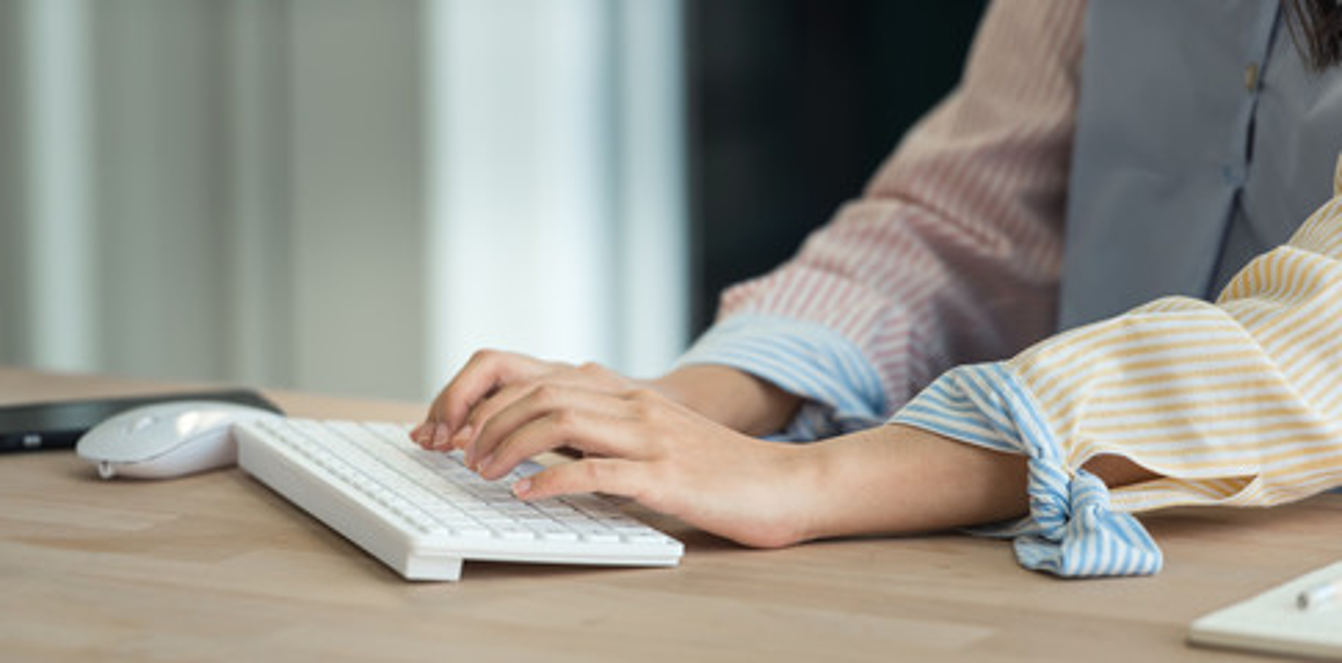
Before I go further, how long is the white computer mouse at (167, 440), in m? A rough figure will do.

about 0.10 m

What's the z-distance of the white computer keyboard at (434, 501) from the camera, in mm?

about 1124 mm

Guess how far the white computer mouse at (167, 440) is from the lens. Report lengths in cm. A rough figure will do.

about 129 cm

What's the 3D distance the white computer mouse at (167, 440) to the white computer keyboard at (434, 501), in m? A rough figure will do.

about 0.23 m

